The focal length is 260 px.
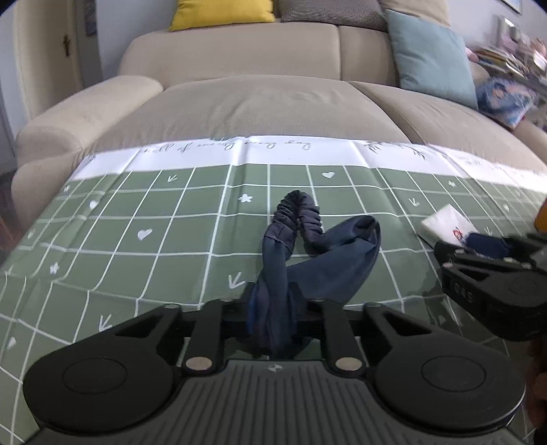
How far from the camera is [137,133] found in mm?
430

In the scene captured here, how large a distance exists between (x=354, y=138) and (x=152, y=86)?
0.824 m

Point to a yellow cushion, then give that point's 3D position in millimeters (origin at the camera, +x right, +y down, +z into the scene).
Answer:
(222, 13), at (-209, -858, 727)

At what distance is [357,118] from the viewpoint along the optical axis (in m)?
0.470

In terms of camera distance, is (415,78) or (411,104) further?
(415,78)

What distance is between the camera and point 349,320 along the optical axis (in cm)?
9.0

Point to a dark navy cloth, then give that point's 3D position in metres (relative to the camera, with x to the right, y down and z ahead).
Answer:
[318,253], at (0.032, 0.018, 0.185)

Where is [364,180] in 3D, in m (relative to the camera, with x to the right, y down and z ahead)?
(0.105, -0.057, 0.284)

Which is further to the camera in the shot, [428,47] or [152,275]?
[428,47]

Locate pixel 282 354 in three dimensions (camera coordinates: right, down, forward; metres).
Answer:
(0.004, 0.063, 0.118)

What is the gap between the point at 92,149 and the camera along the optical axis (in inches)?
16.32

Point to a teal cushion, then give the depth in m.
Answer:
(431, 58), 0.709 m

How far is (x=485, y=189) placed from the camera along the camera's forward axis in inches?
11.46

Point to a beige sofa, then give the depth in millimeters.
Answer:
[267, 99], 523 millimeters

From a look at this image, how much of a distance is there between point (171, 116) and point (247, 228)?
41.3 centimetres

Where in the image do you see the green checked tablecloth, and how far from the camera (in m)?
(136,212), 0.238 m

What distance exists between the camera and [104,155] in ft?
1.172

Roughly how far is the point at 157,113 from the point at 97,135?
16.9cm

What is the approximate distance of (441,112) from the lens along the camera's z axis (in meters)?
0.569

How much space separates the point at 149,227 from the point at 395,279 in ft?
0.724

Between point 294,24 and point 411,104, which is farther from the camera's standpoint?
point 294,24

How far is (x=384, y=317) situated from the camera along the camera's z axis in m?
0.086
